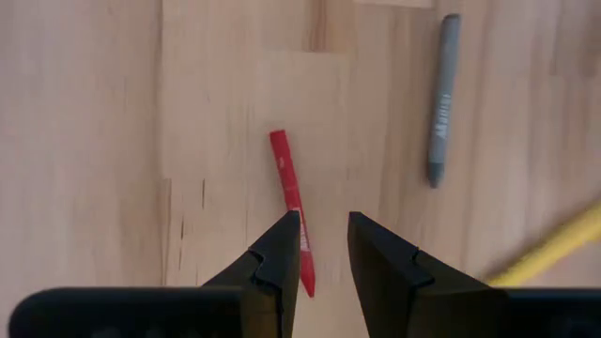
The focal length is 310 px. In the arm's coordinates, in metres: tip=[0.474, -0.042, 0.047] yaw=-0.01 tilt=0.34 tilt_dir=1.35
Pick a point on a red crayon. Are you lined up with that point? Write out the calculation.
Red crayon: pixel (289, 181)
Where the gripper would land: (312, 204)
Gap right in the picture ≈ -0.012 m
Gap up in the picture ≈ 0.012 m
Picture right, in the arm's axes = (cos(yaw), sin(yaw)) = (cos(-0.01), sin(-0.01)) = (1.000, -0.010)
Picture up, in the arm's axes = (-sin(yaw), cos(yaw)) = (0.010, 1.000)
Move = gap right × picture right + gap up × picture up = -0.012 × (1.000, -0.010) + 0.012 × (0.010, 1.000) = (-0.012, 0.012) m
Target = tip + move = (0.474, -0.042) + (-0.012, 0.012) = (0.462, -0.030) m
Distance to move = √((-0.012)² + 0.012²) = 0.017 m
Lined up (within 0.02 m)? 0.017 < 0.02, so yes
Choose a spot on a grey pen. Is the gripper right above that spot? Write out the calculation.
Grey pen: pixel (441, 99)
Where the gripper would land: (312, 204)
Gap right in the picture ≈ 0.066 m
Gap up in the picture ≈ 0.055 m
Picture right, in the arm's axes = (cos(yaw), sin(yaw)) = (cos(-0.01), sin(-0.01)) = (1.000, -0.010)
Picture up, in the arm's axes = (-sin(yaw), cos(yaw)) = (0.010, 1.000)
Move = gap right × picture right + gap up × picture up = 0.066 × (1.000, -0.010) + 0.055 × (0.010, 1.000) = (0.067, 0.054) m
Target = tip + move = (0.474, -0.042) + (0.067, 0.054) = (0.541, 0.012) m
Distance to move = √(0.067² + 0.054²) = 0.086 m
Lined up (within 0.02 m)? 0.086 ≥ 0.02, so no
